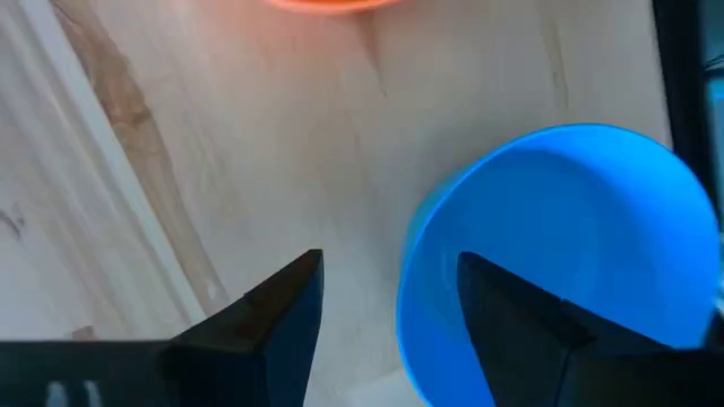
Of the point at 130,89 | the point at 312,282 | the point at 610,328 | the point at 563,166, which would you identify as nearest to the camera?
the point at 610,328

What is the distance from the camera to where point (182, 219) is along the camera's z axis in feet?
0.435

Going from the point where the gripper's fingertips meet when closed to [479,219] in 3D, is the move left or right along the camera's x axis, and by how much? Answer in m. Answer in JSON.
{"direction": "right", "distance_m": 0.036}

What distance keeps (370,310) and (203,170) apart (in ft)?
0.275

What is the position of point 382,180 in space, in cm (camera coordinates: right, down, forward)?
(0.7, -1.0, 13.9)

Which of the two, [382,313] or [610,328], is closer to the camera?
[610,328]

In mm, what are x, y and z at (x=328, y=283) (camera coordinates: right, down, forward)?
(-14, 30, 145)

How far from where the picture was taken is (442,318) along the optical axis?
15.3 cm

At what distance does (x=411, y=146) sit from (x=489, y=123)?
0.103 ft

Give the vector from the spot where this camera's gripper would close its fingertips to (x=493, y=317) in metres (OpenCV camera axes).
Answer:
(0.019, 0.006, -0.026)

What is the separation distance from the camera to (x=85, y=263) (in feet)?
0.432

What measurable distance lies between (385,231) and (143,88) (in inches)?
3.86

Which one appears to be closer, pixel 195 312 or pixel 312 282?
pixel 312 282

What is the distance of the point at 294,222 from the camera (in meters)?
0.138

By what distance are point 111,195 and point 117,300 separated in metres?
0.040

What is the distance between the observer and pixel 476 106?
0.451ft

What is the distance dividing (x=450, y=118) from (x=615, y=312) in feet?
0.330

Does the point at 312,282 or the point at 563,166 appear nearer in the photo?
the point at 312,282

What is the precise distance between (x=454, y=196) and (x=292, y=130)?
66 mm

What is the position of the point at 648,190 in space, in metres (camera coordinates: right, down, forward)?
(0.096, -0.006, 0.123)

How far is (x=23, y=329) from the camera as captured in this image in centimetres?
13.4

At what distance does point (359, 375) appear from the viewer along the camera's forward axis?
0.513ft

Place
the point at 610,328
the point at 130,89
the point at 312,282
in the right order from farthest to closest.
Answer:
the point at 130,89
the point at 312,282
the point at 610,328

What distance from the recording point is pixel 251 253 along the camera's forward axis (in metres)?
0.139

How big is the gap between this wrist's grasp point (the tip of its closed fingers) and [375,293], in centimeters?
4.3

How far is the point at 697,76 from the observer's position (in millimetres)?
147

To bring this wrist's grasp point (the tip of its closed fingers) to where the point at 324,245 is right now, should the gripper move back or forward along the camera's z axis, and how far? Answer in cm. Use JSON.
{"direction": "forward", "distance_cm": 3.2}
